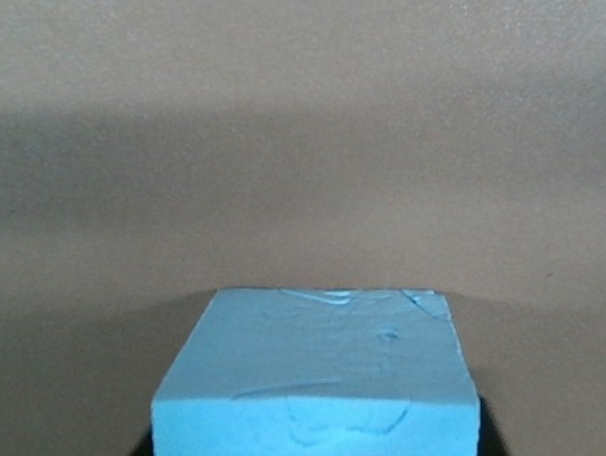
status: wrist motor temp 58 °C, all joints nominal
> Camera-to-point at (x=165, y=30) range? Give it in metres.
Approx. 0.150 m.
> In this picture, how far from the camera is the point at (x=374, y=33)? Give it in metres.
Approx. 0.146 m.
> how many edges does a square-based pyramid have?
8 edges
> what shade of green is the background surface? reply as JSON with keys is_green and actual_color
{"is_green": false, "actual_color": "greyish brown"}
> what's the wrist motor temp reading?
58 °C
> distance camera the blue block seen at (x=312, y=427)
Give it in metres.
Approx. 0.111 m.
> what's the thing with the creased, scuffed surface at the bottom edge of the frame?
a light blue block
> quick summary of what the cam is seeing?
A light blue block with a creased surface sits at the bottom of the view against a plain greyish-brown background.
